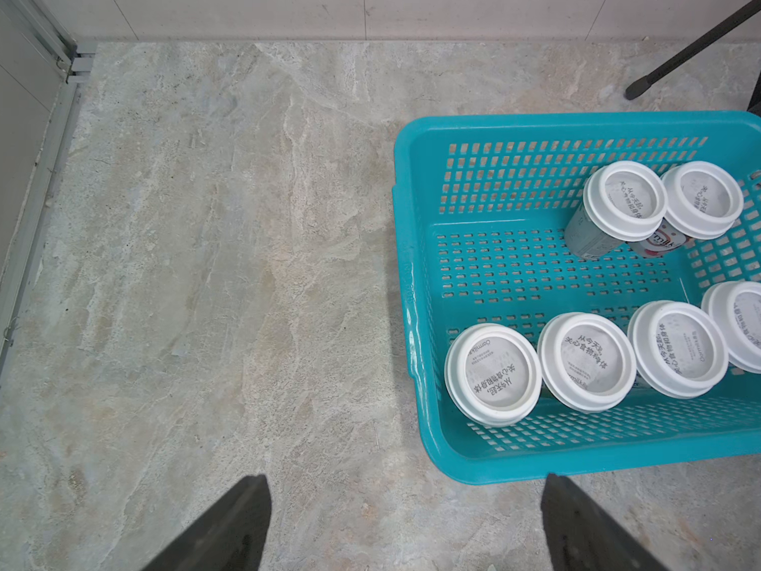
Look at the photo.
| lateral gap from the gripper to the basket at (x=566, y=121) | 5.3 in right |
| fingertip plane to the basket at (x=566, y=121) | 10.2 in |
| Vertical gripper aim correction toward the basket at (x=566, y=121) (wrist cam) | up |
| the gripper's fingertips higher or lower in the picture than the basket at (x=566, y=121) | lower |
